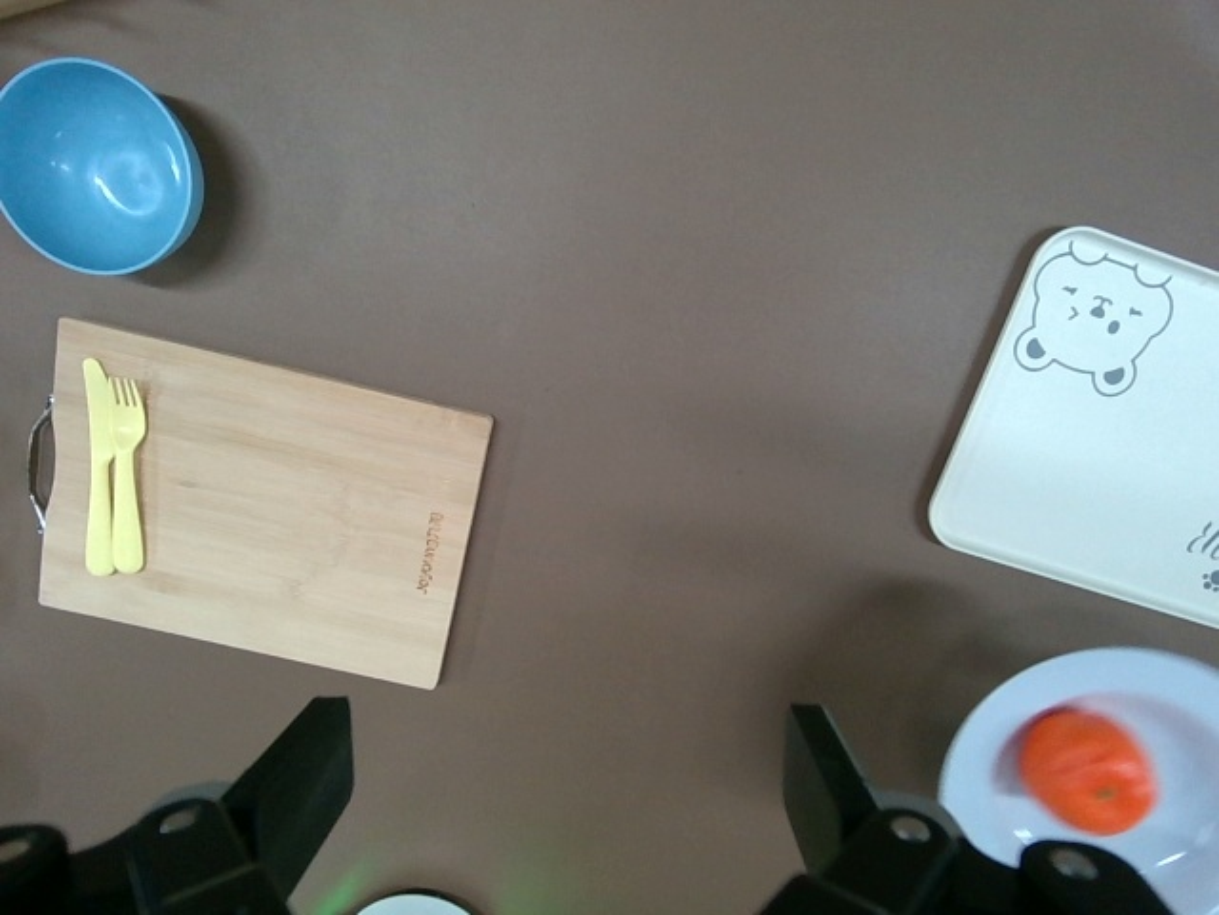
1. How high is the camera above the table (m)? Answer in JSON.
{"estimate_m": 0.577}
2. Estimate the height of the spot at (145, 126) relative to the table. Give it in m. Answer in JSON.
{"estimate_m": 0.018}
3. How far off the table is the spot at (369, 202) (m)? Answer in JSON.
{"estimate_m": 0.000}
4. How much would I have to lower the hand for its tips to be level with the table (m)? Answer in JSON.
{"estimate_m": 0.430}
